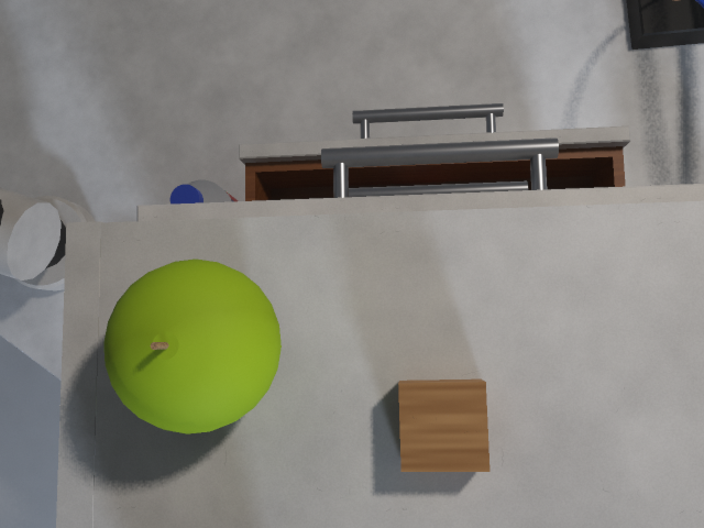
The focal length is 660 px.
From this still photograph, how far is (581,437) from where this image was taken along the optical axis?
10.83 inches

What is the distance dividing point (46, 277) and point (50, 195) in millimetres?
117

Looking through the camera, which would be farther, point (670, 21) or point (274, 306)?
point (670, 21)

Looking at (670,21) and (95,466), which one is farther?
(670,21)

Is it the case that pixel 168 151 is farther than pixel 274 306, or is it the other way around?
pixel 168 151

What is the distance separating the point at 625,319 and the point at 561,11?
63.1 centimetres

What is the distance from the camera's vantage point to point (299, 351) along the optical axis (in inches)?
11.45

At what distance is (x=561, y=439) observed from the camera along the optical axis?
0.276 metres

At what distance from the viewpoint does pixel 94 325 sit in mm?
301

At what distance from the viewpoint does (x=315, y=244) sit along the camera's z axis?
29.6 centimetres

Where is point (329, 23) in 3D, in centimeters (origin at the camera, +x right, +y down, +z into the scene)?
(-2.8, -30.2, 82.6)

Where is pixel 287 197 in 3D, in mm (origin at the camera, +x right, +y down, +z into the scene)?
(-58, -60, 589)

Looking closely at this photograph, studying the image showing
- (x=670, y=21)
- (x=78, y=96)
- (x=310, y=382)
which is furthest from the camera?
(x=78, y=96)

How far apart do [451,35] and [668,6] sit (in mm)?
245

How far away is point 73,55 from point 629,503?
0.841 meters

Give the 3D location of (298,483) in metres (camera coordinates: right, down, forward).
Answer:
(-0.023, 0.095, 0.284)

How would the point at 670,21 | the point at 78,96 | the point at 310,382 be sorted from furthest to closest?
the point at 78,96
the point at 670,21
the point at 310,382

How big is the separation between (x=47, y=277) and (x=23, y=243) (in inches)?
4.54

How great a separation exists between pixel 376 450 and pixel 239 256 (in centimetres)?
10.5

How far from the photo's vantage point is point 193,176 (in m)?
0.820

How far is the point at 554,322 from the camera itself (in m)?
0.282

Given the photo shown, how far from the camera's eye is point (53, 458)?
1654 mm

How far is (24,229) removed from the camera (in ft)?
2.215
